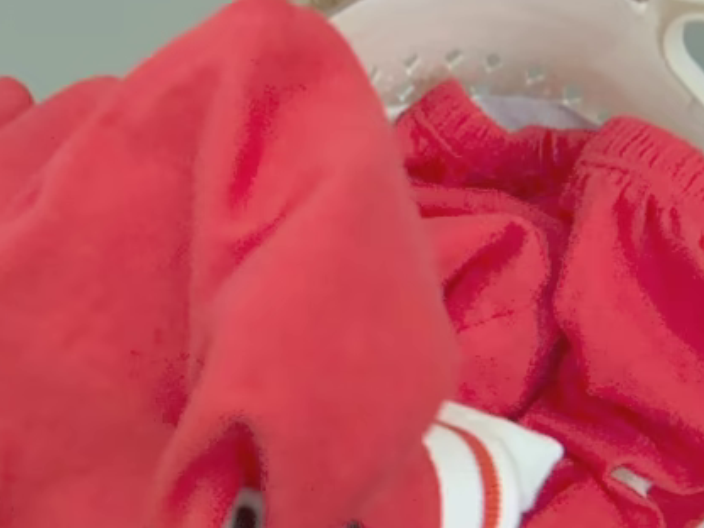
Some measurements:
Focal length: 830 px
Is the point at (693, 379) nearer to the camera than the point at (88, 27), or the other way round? Pretty sure it's the point at (693, 379).
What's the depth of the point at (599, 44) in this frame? I'd estimate 10.0 inches.
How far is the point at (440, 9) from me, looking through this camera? Roughly 10.0 inches.
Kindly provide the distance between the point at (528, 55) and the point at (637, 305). ~3.6 inches
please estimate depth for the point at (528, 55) Its depth is about 10.5 inches.
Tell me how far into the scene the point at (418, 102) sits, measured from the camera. Maybe 10.9 inches.
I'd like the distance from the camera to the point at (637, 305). Maybe 8.4 inches.
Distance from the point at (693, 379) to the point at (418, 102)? Looks like 4.8 inches.
